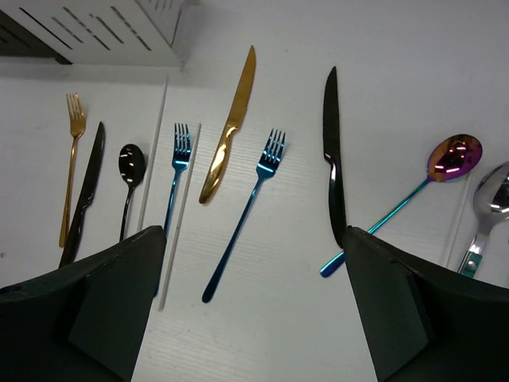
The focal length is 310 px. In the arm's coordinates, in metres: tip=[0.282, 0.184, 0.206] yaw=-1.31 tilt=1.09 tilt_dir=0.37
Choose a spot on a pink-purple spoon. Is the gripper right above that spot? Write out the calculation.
Pink-purple spoon: pixel (453, 157)
Going straight down, the gripper lands at: (293, 249)
Gap right in the picture ≈ 0.165 m
Gap up in the picture ≈ 0.086 m
Picture right, in the arm's axes = (cos(yaw), sin(yaw)) = (cos(-1.31), sin(-1.31)) = (0.258, -0.966)
Picture up, in the arm's axes = (-sin(yaw), cos(yaw)) = (0.966, 0.258)
Move = gap right × picture right + gap up × picture up = 0.165 × (0.258, -0.966) + 0.086 × (0.966, 0.258) = (0.126, -0.137) m
Goal = tip + move = (0.282, 0.184) + (0.126, -0.137) = (0.408, 0.047) m
Distance to move = √(0.126² + (-0.137)²) = 0.186 m
Lined up (within 0.02 m)? 0.186 ≥ 0.02, so no
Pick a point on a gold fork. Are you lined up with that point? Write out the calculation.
Gold fork: pixel (70, 166)
Going straight down, the gripper lands at: (293, 249)
Gap right in the picture ≈ -0.301 m
Gap up in the picture ≈ 0.114 m
Picture right, in the arm's axes = (cos(yaw), sin(yaw)) = (cos(-1.31), sin(-1.31)) = (0.258, -0.966)
Picture up, in the arm's axes = (-sin(yaw), cos(yaw)) = (0.966, 0.258)
Move = gap right × picture right + gap up × picture up = -0.301 × (0.258, -0.966) + 0.114 × (0.966, 0.258) = (0.032, 0.320) m
Goal = tip + move = (0.282, 0.184) + (0.032, 0.320) = (0.314, 0.504) m
Distance to move = √(0.032² + 0.320²) = 0.322 m
Lined up (within 0.02 m)? 0.322 ≥ 0.02, so no
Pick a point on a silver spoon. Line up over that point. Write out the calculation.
Silver spoon: pixel (488, 200)
Going straight down, the gripper lands at: (293, 249)
Gap right in the picture ≈ 0.192 m
Gap up in the picture ≈ 0.042 m
Picture right, in the arm's axes = (cos(yaw), sin(yaw)) = (cos(-1.31), sin(-1.31)) = (0.258, -0.966)
Picture up, in the arm's axes = (-sin(yaw), cos(yaw)) = (0.966, 0.258)
Move = gap right × picture right + gap up × picture up = 0.192 × (0.258, -0.966) + 0.042 × (0.966, 0.258) = (0.090, -0.175) m
Goal = tip + move = (0.282, 0.184) + (0.090, -0.175) = (0.372, 0.009) m
Distance to move = √(0.090² + (-0.175)²) = 0.197 m
Lined up to begin with (within 0.02 m)? 0.197 ≥ 0.02, so no
